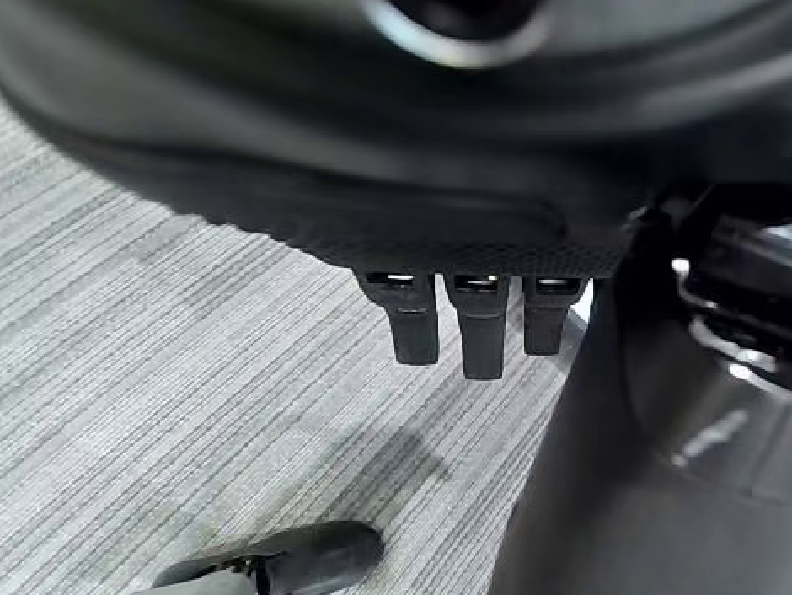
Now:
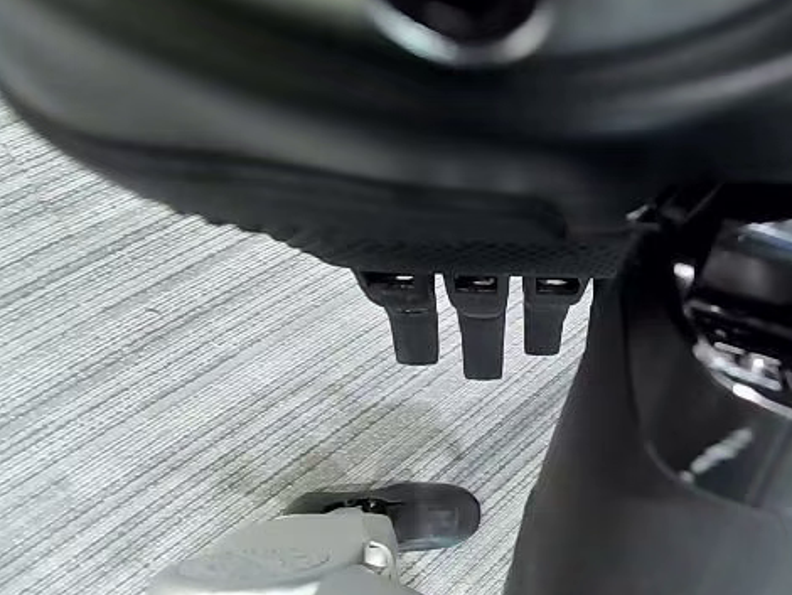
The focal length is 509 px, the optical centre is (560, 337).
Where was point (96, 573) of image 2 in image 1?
out of view
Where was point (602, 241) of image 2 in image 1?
on the gripper
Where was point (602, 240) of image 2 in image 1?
on the gripper
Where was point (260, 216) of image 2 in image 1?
on the gripper
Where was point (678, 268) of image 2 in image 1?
moved
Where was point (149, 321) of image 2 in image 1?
out of view
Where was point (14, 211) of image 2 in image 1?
out of view
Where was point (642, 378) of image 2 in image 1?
on the gripper
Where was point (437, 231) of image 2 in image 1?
on the gripper
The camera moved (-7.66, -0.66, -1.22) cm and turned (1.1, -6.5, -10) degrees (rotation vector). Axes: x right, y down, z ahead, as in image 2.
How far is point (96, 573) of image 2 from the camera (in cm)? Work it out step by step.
Match in image 1: out of view, so can't triangulate
Estimated depth ≈ 48.2 cm
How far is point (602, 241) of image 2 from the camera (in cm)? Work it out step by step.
Match in image 1: it moves with the camera, so can't triangulate
Estimated depth ≈ 7.4 cm
